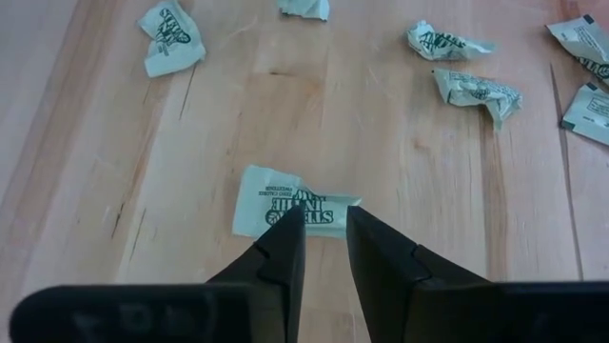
the flat packet at pixel [276, 205] left-right relation to gripper	left
the flat packet at pixel [276, 205] approach depth from the gripper tips	4.1 centimetres
